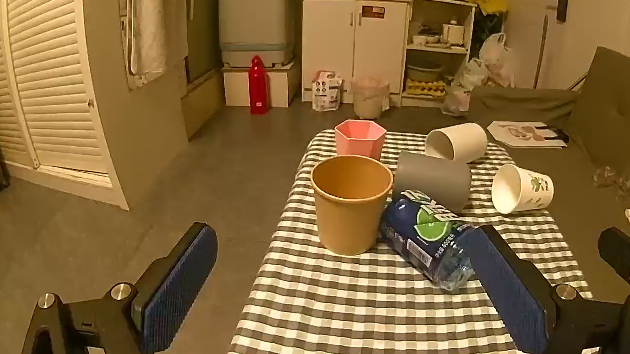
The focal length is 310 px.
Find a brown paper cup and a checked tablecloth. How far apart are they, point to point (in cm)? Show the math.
Brown paper cup: at (351, 210), depth ≈ 29.6 cm
Checked tablecloth: at (378, 337), depth ≈ 23.7 cm
Gap in the image plane ≈ 11.3 cm
Depth gap = 29.6 - 23.7 = 5.9 cm
Distance = √(gap in the image plane² + depth gap²) = √(11.3² + 5.9²) = 12.7 cm
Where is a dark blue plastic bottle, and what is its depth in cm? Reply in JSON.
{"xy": [428, 242], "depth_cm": 28.2}
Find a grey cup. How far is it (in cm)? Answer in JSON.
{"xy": [433, 179], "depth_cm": 38.3}
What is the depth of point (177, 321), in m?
0.070
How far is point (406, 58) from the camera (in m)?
2.172
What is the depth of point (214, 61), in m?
1.942
